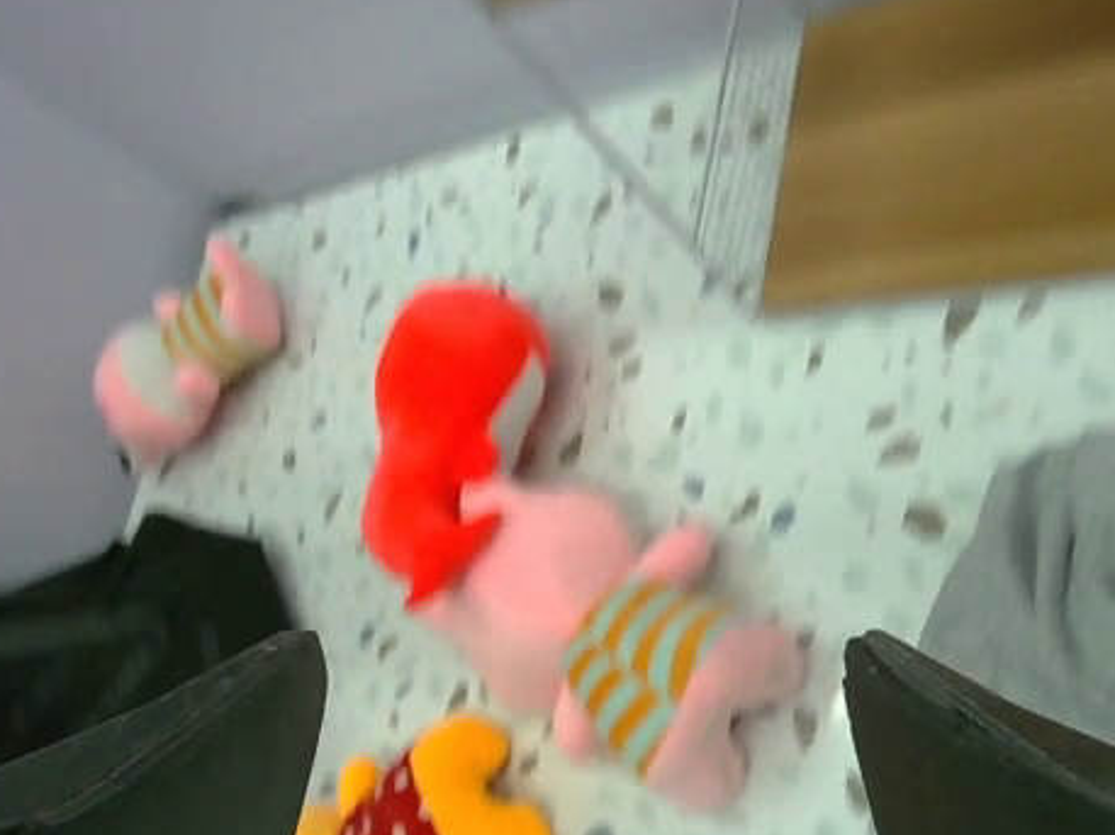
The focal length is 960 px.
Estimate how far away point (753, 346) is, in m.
0.528
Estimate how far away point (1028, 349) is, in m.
0.442
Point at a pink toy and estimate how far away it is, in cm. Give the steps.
Pixel: (583, 629)
Opposite edges: (471, 568), (772, 701)
Size in the image = sqrt((772 - 471)^2 + (701 - 568)^2) = 329 px
True size ≈ 15.7 cm
Depth = focal length * true size / size in the image = 960 * 15.7 / 329 = 45.8 cm
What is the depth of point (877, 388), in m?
0.479
